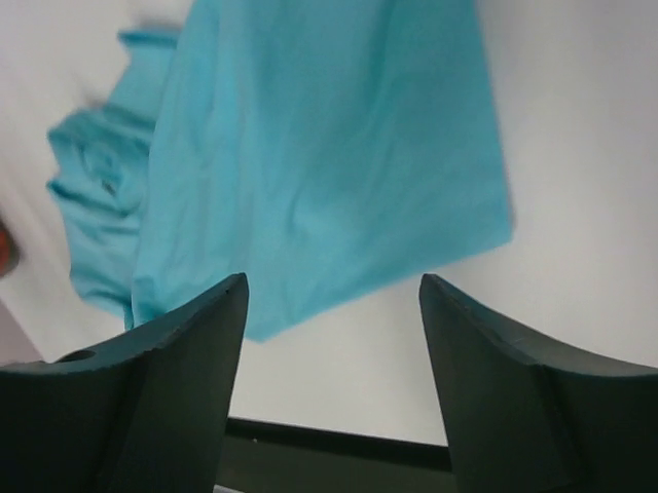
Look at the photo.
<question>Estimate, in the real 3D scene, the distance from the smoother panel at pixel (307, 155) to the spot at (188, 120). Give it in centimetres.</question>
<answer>11.2 cm</answer>
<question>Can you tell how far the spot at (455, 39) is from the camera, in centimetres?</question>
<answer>23.4 cm</answer>
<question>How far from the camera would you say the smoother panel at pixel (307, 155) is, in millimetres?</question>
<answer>299 mm</answer>
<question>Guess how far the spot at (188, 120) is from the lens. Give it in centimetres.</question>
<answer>33.2 cm</answer>
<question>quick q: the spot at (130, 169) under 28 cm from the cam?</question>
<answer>No</answer>
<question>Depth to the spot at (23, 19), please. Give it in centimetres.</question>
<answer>38.0 cm</answer>
